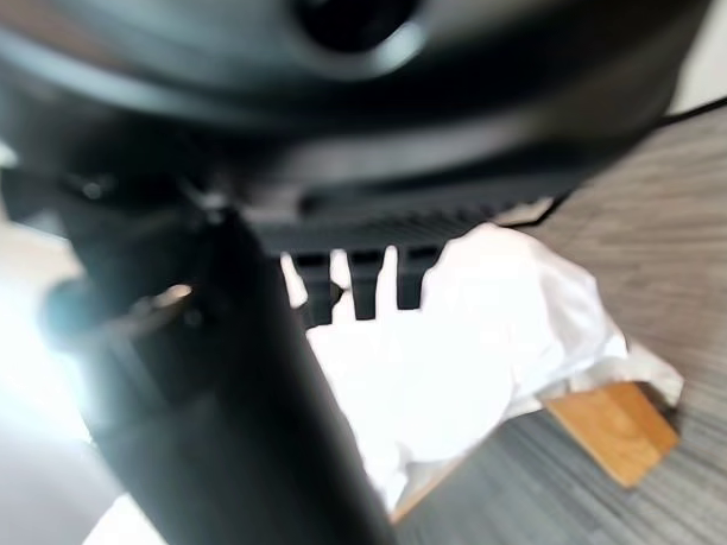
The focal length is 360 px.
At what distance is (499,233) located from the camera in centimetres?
59.9

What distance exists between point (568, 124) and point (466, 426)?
2.113ft

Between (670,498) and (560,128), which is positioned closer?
(560,128)

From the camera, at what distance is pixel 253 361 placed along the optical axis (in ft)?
0.27

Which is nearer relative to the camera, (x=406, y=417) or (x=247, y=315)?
(x=247, y=315)

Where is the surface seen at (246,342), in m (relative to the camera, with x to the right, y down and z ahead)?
(-0.026, 0.016, 0.079)

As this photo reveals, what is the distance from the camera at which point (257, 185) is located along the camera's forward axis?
0.07 metres

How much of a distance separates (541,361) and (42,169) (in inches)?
24.79

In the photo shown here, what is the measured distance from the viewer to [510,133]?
0.06 meters

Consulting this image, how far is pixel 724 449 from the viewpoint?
620mm

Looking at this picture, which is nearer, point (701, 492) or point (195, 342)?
point (195, 342)

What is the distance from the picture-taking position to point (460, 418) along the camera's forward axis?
620 mm

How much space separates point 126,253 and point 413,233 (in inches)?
2.60

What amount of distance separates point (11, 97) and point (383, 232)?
0.07m

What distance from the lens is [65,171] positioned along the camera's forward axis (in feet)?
0.21

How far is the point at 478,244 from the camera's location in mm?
609

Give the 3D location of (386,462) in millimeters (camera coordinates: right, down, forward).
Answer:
(40, 333, 621)

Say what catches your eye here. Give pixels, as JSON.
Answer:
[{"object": "wooden bed leg", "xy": [611, 426]}]
